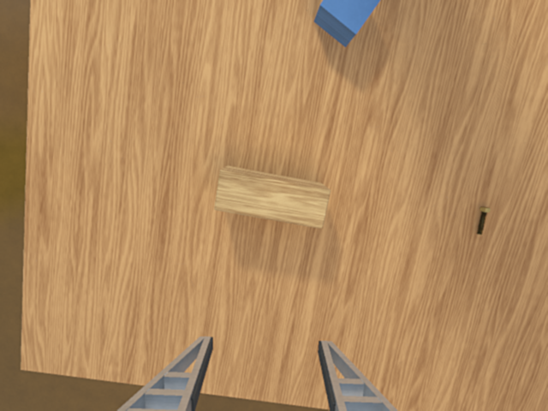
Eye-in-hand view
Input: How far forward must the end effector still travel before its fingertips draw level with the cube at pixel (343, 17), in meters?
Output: Close to 0.225 meters.
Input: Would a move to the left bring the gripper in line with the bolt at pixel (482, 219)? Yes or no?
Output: No.
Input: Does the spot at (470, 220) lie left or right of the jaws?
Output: Right.
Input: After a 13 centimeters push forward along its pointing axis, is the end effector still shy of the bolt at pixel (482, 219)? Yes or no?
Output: Yes.
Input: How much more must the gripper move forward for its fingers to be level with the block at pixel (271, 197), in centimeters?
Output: I'd say 20.6 centimeters.
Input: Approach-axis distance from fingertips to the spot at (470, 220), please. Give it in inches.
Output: The spot at (470, 220) is 10.6 inches ahead.
